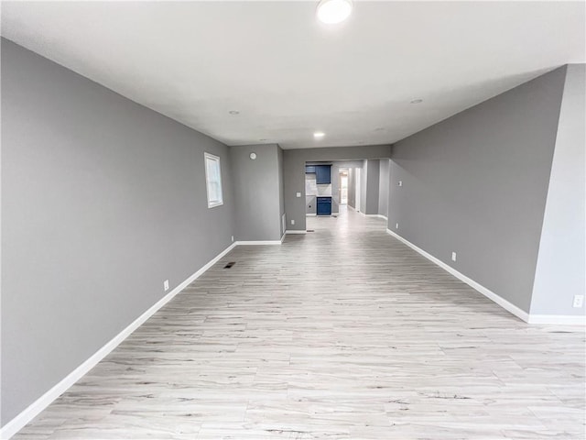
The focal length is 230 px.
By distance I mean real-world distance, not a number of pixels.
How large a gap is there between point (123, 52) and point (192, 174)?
2.18 meters

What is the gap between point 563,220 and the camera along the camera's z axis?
7.05 feet

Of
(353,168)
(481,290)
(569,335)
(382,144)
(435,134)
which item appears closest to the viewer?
(569,335)

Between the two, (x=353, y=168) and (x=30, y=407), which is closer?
(x=30, y=407)

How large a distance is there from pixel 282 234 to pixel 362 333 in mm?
3988

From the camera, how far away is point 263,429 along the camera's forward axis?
1408 millimetres

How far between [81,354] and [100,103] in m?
2.08

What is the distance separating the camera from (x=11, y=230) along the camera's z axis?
1385 millimetres

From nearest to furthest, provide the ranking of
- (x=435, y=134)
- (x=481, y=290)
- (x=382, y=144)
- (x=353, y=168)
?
(x=481, y=290) → (x=435, y=134) → (x=382, y=144) → (x=353, y=168)

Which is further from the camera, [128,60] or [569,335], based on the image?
[569,335]

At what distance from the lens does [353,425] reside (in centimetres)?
142

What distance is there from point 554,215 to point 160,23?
3.45m

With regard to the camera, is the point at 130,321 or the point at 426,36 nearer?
the point at 426,36

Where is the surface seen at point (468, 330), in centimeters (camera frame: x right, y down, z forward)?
(174, 110, 229)

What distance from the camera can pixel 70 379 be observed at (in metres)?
1.72

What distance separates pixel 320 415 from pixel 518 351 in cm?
185

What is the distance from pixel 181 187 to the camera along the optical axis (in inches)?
131

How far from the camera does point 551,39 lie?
1.57m

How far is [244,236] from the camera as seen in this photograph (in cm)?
569

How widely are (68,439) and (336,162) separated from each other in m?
10.3

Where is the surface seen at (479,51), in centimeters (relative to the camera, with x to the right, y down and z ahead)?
(134, -121, 166)

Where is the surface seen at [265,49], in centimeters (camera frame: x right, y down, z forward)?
(-18, -116, 157)

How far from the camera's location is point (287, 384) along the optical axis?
171cm
